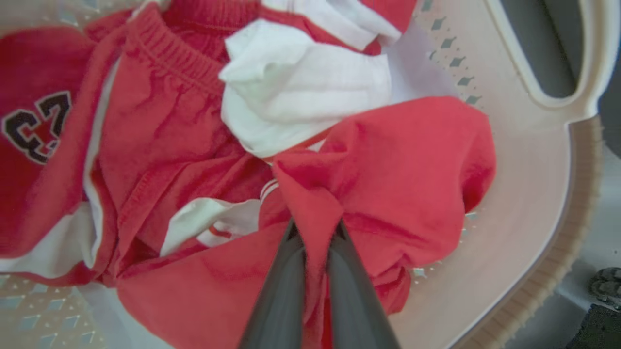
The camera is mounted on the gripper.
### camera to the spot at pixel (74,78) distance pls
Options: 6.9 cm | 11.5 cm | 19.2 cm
11.5 cm

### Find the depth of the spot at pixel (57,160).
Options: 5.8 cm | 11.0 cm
11.0 cm

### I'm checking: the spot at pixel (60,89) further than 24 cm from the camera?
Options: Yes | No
No

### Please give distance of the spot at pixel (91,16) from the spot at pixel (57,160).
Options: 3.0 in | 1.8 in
3.0 in

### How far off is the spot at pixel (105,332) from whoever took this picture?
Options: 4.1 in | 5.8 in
5.8 in

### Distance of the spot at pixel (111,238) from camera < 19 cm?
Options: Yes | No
Yes

